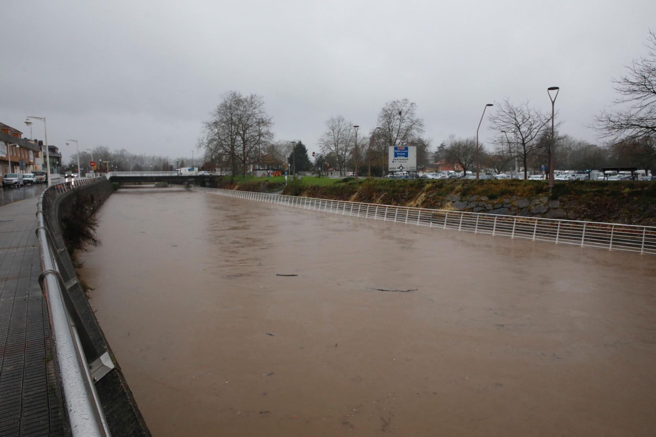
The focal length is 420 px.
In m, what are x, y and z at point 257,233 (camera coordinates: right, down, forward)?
(-4.16, 0.87, 25.11)

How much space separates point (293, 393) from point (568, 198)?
23.9 metres

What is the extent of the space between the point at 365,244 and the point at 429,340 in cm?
1198

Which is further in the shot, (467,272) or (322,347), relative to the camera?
(467,272)

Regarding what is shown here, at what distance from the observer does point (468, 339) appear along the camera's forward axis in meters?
8.67

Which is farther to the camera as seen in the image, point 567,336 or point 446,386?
point 567,336

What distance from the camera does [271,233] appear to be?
2469 cm

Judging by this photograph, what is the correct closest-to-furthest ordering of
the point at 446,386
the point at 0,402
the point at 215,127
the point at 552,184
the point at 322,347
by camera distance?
the point at 0,402, the point at 446,386, the point at 322,347, the point at 552,184, the point at 215,127

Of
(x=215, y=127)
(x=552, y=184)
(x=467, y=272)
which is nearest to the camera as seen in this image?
(x=467, y=272)

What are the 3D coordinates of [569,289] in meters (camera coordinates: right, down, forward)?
(7.12, 2.09, 12.52)

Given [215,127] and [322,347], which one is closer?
[322,347]

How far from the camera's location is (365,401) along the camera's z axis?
636cm

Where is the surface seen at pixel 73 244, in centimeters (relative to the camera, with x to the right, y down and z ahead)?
(-977, 101, 1630)

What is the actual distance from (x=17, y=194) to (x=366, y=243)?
25553 millimetres

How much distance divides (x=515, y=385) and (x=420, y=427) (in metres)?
1.99

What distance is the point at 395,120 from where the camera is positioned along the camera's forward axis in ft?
200

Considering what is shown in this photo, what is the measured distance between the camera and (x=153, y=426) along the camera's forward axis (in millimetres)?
5816

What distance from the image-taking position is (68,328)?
255 cm

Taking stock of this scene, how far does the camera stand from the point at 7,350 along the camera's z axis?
4418 millimetres

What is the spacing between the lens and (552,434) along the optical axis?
18.5ft

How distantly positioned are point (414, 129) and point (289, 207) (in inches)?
1046

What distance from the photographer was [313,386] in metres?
6.84

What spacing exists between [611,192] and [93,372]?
26729mm
